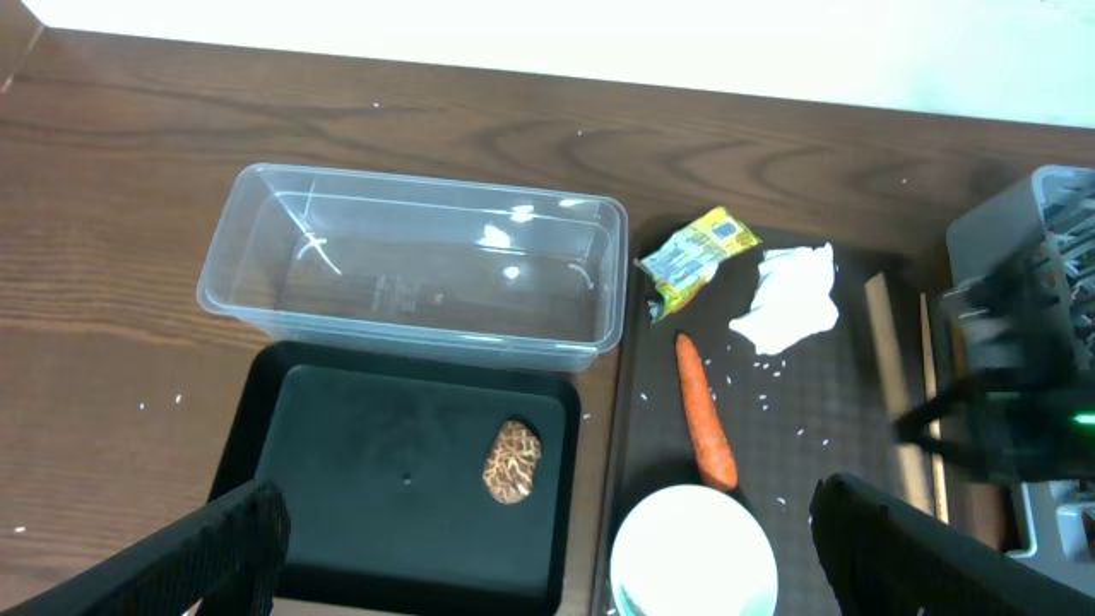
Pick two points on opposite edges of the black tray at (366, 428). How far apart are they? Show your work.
Actual size ≈ 27.6 cm
Edges: (220, 461), (568, 506)
Size in the image = √((568 - 220)² + (506 - 461)²) = 351 px
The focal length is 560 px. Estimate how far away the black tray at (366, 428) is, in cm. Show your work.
Distance = focal length × actual size / size in the image = 560 × 27.6 / 351 = 44.0 cm
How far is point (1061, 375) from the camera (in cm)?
31.6
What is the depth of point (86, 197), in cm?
54.6
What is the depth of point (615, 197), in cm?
56.8
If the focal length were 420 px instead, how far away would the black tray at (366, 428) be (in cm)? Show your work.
Distance = focal length × actual size / size in the image = 420 × 27.6 / 351 = 33.0 cm
